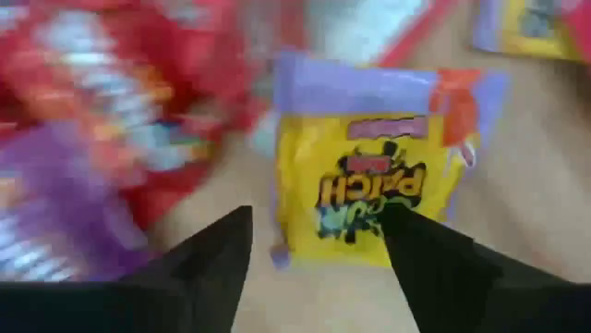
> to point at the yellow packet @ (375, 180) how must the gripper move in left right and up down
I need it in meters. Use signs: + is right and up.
[+0.016, +0.017]
